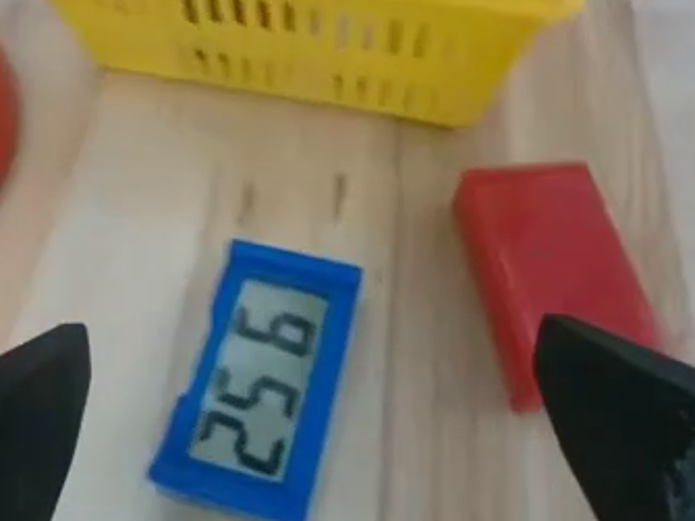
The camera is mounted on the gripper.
<question>Need to know how long the number display is before moving on. In inches, please. Return JSON.</question>
<answer>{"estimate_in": 2.4}</answer>
<question>Measure how far the yellow tray near (276, 23) and the number display near (260, 382) are from each other. In inches, please. Return JSON.</question>
<answer>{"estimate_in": 3.6}</answer>
<question>I'm about to grab the number display. How wide is it, in inches? Return JSON.</question>
<answer>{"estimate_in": 1.2}</answer>
<question>Distance of the red block from the lens, in inches? Return JSON.</question>
<answer>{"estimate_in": 6.4}</answer>
